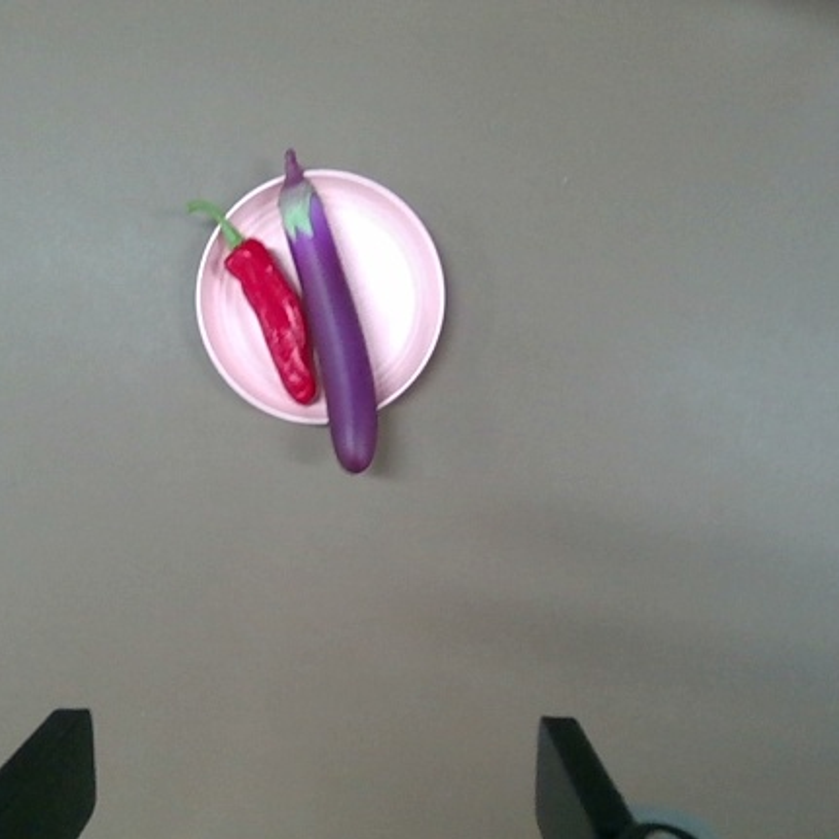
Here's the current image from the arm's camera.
What's the remaining forward stroke to the long glossy purple eggplant? [inches] Write numbers in words. seventeen inches
In the gripper's own coordinates, how far up or down is the long glossy purple eggplant from its approach axis? [inches] Write numbers in words. five inches up
